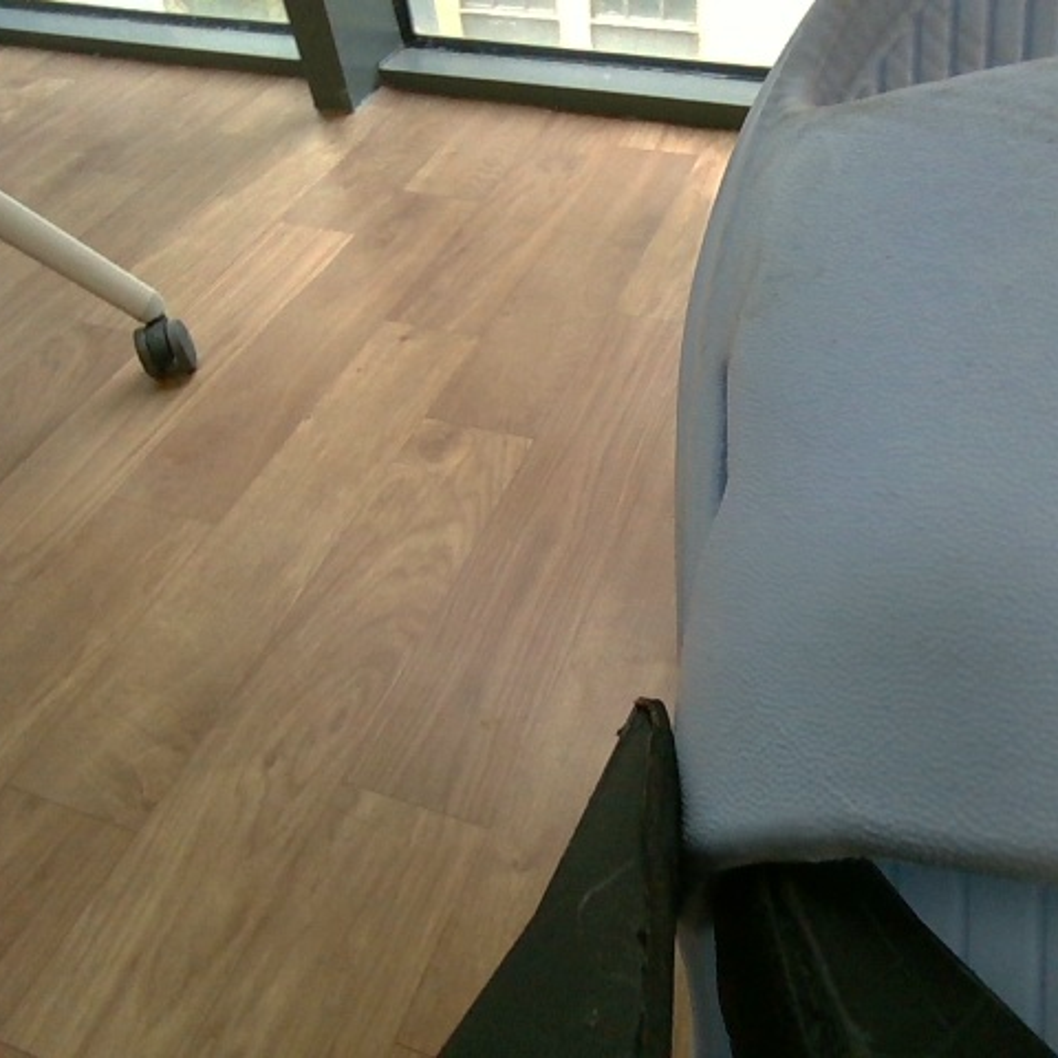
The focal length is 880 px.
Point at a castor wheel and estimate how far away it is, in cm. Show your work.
Pixel: (166, 347)
Edge pixels: (154, 320), (177, 378)
Apparent size = sqrt((177 - 154)**2 + (378 - 320)**2) = 62 px
Real size ~ 5.6 cm
Distance = focal length * real size / apparent size = 880 * 5.6 / 62 = 79.5 cm
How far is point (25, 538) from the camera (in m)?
0.74
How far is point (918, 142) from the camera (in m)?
0.11
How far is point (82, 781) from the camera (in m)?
0.59
